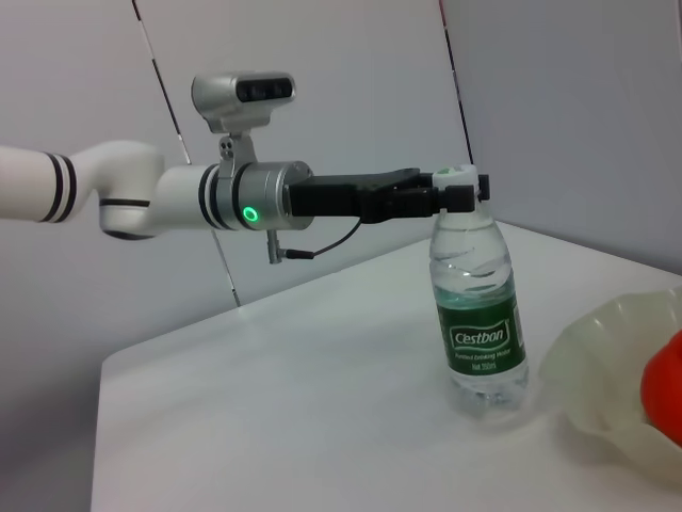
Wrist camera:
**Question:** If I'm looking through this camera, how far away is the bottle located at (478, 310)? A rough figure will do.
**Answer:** about 45 centimeters

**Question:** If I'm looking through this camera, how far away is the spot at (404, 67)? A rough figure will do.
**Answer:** about 91 centimeters

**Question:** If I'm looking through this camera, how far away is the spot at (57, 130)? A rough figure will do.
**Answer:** about 79 centimeters

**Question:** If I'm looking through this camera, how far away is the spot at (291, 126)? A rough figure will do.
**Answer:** about 88 centimeters

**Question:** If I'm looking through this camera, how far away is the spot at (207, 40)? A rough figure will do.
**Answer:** about 82 centimeters

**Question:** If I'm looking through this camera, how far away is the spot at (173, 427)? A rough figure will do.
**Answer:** about 63 centimeters

